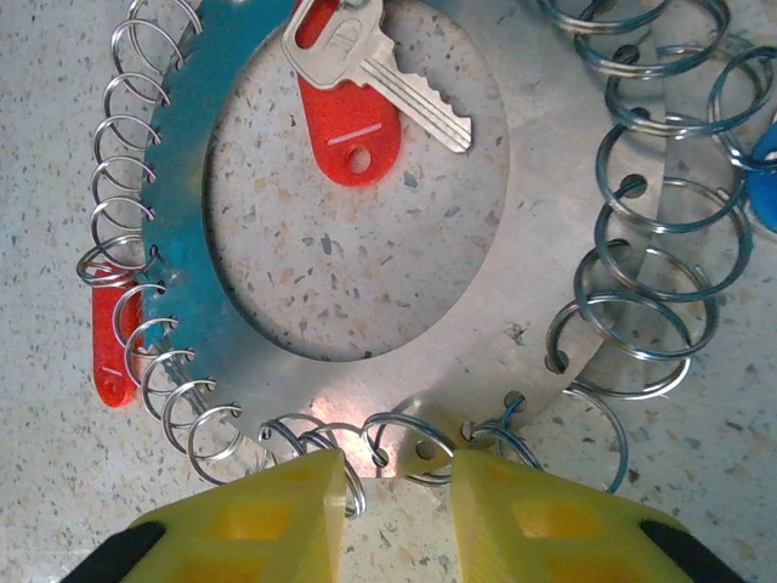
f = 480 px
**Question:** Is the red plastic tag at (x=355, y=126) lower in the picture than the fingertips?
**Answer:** no

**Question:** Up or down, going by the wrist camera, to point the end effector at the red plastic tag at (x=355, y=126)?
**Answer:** up

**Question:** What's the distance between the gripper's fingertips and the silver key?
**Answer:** 0.094 m

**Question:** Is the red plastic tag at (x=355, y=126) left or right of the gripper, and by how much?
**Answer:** 0.010 m left

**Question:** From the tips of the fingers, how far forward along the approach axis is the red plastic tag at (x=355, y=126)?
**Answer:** 0.049 m

